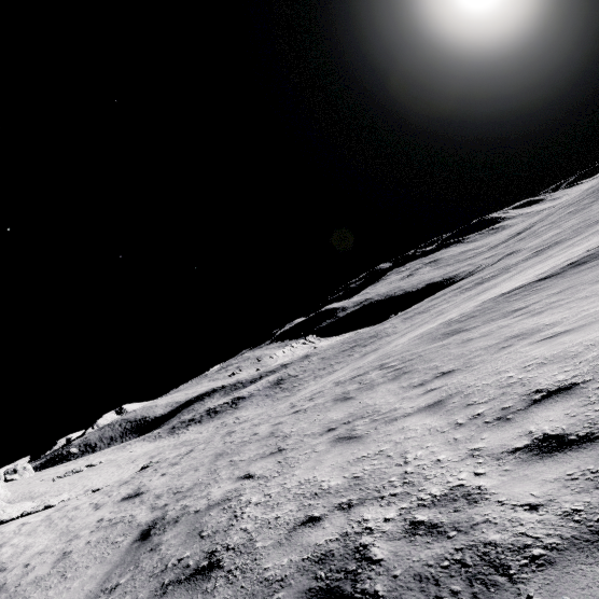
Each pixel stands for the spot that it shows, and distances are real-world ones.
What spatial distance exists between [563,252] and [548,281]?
15.2m

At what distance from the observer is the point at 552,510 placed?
6.51 feet

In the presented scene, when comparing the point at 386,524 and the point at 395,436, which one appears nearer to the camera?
the point at 386,524

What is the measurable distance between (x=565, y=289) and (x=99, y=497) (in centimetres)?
1823

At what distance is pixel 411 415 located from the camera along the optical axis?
563cm

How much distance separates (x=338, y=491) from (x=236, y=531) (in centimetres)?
141

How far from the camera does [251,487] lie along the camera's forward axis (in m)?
5.80

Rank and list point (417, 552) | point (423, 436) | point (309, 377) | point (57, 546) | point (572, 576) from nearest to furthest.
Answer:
point (572, 576) < point (417, 552) < point (423, 436) < point (57, 546) < point (309, 377)

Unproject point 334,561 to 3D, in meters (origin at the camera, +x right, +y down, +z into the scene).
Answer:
(0.27, 2.00, 2.57)

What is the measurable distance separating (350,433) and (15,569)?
815cm

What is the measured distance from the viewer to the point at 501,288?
942 inches

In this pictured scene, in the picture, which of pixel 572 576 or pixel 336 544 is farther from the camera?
pixel 336 544

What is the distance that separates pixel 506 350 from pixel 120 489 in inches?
553

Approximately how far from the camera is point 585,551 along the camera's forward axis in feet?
5.28

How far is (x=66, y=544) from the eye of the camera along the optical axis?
7.93 m

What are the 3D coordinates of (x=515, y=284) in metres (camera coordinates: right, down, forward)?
(12.76, -0.79, 20.12)

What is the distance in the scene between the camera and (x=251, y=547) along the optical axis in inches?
139

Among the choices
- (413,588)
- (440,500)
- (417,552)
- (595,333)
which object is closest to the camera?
(413,588)

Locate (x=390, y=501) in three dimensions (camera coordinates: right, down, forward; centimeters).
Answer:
(81, 181, 302)

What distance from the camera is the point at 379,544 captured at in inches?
96.7

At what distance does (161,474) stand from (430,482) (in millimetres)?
11484

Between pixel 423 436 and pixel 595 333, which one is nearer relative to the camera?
pixel 423 436

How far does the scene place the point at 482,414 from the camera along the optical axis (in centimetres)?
401
